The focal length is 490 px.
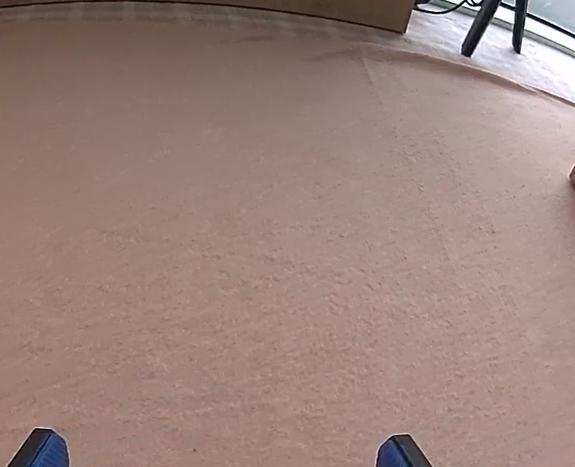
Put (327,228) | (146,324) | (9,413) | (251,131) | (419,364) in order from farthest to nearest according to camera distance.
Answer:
(251,131) → (327,228) → (419,364) → (146,324) → (9,413)

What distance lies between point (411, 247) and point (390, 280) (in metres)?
0.032

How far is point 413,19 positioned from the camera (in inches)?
21.27

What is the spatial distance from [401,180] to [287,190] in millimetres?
86

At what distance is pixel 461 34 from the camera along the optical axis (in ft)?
1.826

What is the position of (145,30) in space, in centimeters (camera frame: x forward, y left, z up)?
(37.7, 11.3, 17.5)

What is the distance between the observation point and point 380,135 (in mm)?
353

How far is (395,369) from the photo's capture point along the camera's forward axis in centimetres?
23.4

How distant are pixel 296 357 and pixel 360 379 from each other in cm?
3.3

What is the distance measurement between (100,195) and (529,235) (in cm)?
29.2

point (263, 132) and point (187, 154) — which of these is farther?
point (263, 132)

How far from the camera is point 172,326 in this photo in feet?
0.714

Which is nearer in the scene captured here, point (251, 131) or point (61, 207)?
point (61, 207)

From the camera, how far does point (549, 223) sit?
1.153 feet

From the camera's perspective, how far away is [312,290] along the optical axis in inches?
9.86

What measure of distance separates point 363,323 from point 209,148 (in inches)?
5.57

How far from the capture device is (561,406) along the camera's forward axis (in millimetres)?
247

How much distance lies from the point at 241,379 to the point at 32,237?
5.08 inches

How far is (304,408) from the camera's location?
0.685 ft

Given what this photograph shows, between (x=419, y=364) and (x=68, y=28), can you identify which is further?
(x=68, y=28)

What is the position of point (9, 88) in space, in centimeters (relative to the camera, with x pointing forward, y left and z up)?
(29.8, 19.1, 11.1)

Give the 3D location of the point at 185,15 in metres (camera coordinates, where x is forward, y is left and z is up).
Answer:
(0.407, 0.085, 0.200)

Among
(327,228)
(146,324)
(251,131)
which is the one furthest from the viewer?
(251,131)
